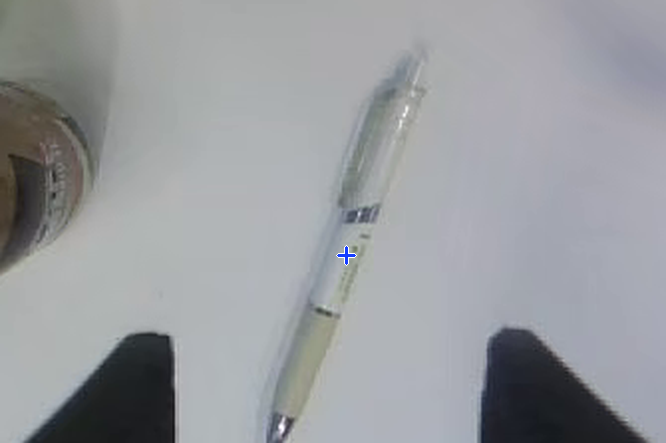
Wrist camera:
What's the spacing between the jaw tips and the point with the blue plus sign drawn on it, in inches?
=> 8.4in.
